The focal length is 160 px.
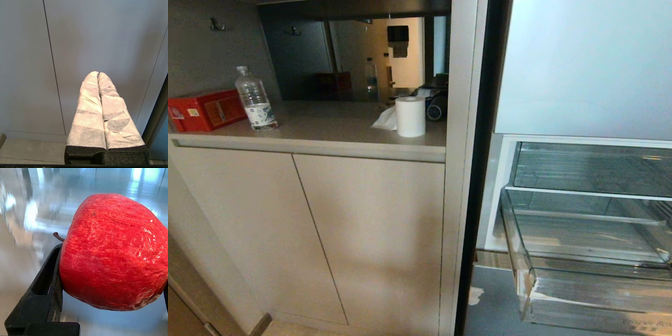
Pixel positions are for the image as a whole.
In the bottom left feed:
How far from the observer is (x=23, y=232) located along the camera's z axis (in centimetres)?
60.4

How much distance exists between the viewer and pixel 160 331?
0.940 m

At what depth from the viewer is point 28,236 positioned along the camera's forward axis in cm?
61.2

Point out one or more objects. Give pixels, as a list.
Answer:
- glossy red apple-like fruit (116, 252)

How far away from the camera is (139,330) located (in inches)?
37.86
